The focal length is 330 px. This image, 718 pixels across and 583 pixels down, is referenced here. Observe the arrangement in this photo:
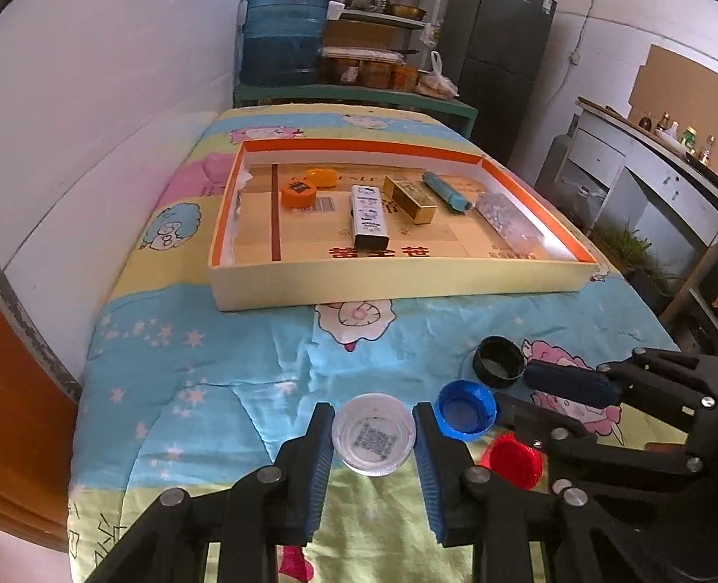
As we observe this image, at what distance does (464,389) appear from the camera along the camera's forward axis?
15.5 centimetres

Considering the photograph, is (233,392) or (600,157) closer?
(233,392)

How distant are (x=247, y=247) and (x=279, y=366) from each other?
10.2 cm

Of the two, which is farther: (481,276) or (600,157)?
(600,157)

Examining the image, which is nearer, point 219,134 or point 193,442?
point 193,442

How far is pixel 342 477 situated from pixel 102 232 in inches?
8.89

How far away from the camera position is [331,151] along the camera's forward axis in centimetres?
34.8

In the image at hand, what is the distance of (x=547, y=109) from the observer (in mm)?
1756

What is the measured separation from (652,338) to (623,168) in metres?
1.20

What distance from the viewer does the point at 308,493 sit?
0.07 m

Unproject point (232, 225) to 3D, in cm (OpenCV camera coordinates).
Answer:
(-9.6, -5.2, 23.3)

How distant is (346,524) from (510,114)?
2431 mm

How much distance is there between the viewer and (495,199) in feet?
1.00

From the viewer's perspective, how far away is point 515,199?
0.33m

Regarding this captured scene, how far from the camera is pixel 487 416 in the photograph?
0.14 meters

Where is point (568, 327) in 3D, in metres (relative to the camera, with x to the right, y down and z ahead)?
(0.159, 0.023, 0.211)

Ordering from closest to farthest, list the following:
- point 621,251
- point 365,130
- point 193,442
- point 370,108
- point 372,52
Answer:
1. point 193,442
2. point 365,130
3. point 370,108
4. point 372,52
5. point 621,251

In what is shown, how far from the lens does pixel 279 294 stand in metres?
0.18

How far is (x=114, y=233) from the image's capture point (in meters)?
0.20

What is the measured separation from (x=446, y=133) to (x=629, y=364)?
0.61m

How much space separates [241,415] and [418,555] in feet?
0.33

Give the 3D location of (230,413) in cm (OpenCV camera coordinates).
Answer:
(-6.0, 5.5, 13.6)

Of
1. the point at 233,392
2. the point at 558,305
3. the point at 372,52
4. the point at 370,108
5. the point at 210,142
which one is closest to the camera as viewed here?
the point at 233,392
